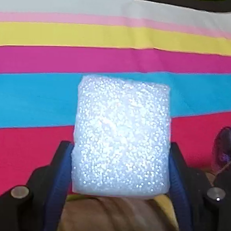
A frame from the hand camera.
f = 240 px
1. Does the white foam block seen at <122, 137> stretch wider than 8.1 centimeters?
no
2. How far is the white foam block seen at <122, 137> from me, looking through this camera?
It's roughly 109 millimeters from the lens.
